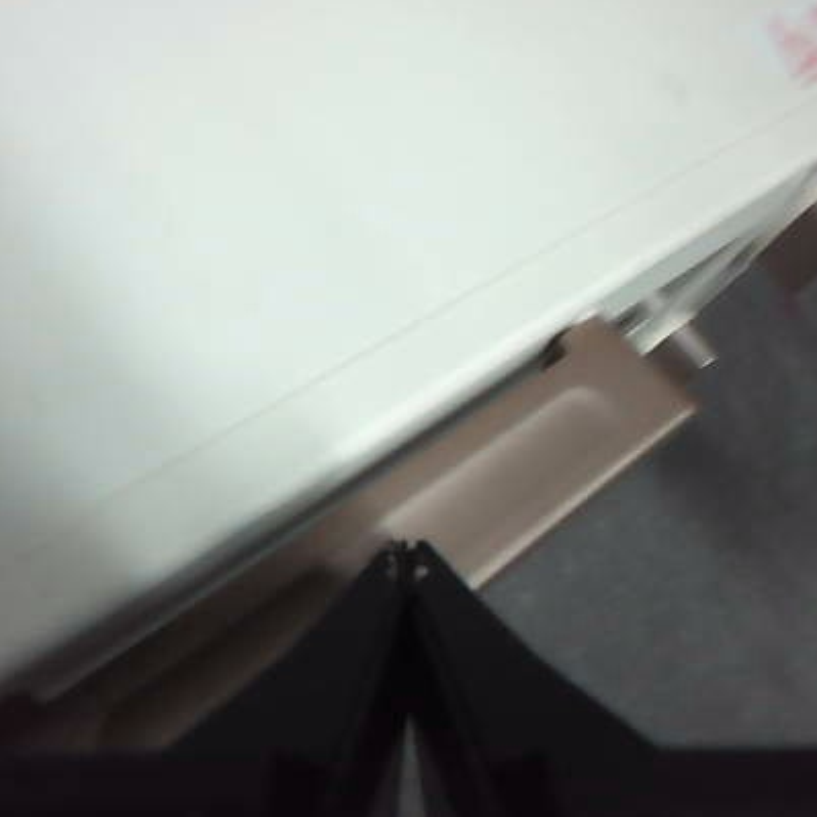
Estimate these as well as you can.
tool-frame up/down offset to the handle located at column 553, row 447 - Up: 4mm
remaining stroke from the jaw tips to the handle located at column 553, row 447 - 43mm
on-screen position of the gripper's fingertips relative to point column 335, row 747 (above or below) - Above
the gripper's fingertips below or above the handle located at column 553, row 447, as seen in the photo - Below
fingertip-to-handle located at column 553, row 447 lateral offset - Right: 25mm
